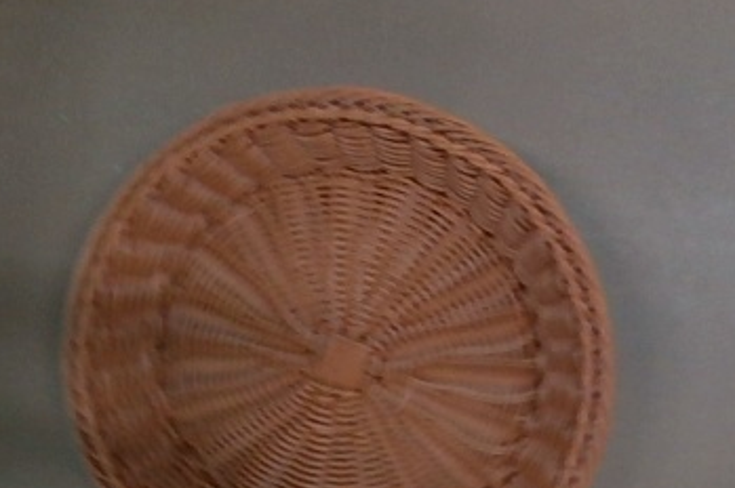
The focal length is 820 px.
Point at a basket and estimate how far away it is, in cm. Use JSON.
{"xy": [338, 356], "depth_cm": 47.3}
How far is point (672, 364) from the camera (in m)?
0.48
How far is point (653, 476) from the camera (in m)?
0.49
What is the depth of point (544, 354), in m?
0.46
